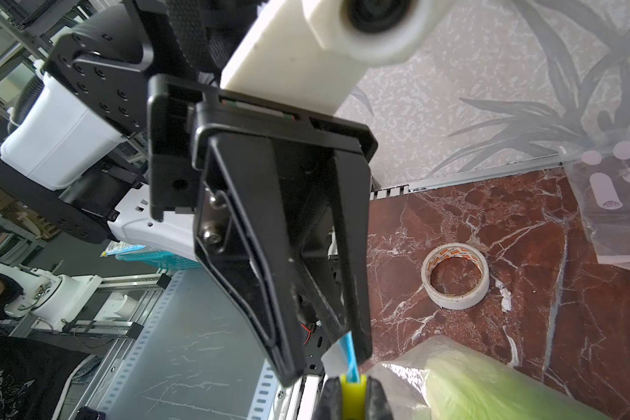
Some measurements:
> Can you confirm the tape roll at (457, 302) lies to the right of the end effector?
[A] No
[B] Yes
B
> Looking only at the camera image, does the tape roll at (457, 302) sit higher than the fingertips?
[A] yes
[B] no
A
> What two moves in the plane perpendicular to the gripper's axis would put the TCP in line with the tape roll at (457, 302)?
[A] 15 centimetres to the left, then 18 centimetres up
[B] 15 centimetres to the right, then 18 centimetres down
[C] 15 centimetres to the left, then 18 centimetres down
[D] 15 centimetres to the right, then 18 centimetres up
B
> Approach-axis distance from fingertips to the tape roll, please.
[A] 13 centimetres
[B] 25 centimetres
B
